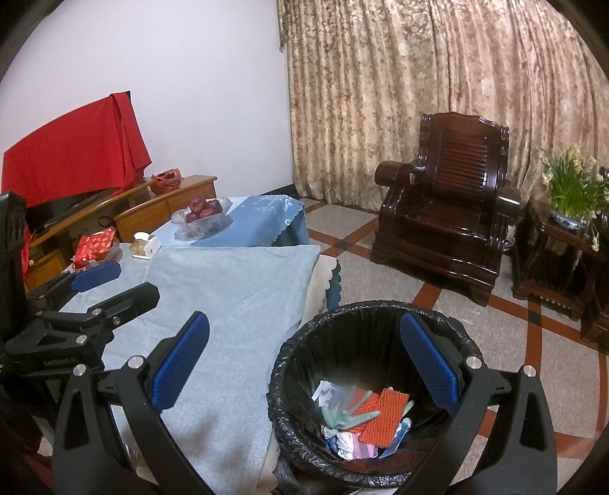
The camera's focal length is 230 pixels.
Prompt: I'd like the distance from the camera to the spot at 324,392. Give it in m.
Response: 0.43 m.

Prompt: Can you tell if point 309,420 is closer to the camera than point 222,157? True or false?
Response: True.

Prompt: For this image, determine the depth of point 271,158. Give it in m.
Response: 2.42 m.

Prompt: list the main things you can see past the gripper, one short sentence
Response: There's a lined bin with some trash, a table with a light blue cover, dark red fruit in a clear container, a red cloth, a dark wooden armchair, a potted plant and patterned curtains.

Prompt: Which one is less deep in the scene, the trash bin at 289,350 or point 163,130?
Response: The trash bin at 289,350.

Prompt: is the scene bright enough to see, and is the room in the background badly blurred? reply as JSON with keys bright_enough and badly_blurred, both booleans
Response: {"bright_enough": true, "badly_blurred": false}

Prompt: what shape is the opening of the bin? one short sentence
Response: The bin's opening is round.

